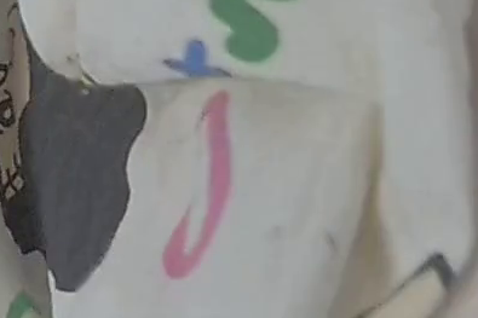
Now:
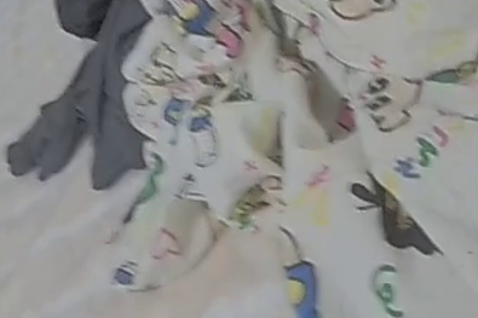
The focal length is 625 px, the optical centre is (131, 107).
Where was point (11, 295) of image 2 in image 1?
out of view
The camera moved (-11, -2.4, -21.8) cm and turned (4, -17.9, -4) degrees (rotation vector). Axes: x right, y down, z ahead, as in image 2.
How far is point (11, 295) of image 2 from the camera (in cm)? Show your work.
Same point in image 1: out of view, so can't triangulate
Depth by eye ≈ 57.4 cm
